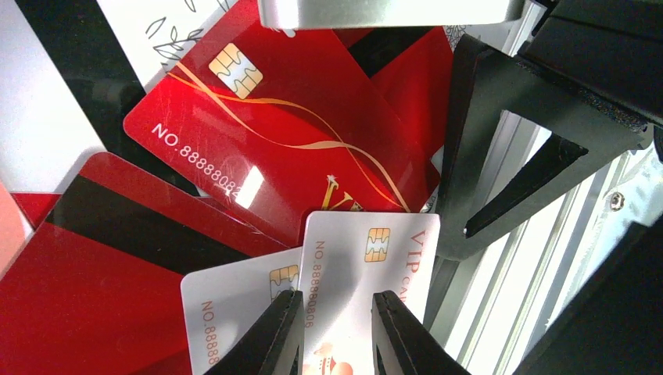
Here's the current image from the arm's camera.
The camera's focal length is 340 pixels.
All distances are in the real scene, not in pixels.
The estimated distance from the point at (91, 277) to the point at (149, 333) is 0.02 metres.
The estimated distance from the point at (9, 226) to the point at (548, 216) is 0.19 metres.
The range from the camera to the point at (91, 277) is 0.07 metres.
The point at (331, 333) has a depth from the camera of 0.10 metres.
Seen from the camera, of the point at (342, 137) and the point at (9, 226) the further one is the point at (342, 137).
The scene depth at the point at (560, 88) is 0.10 metres.
Between the point at (548, 216) and the point at (149, 333), the greater distance from the camera belongs to the point at (548, 216).
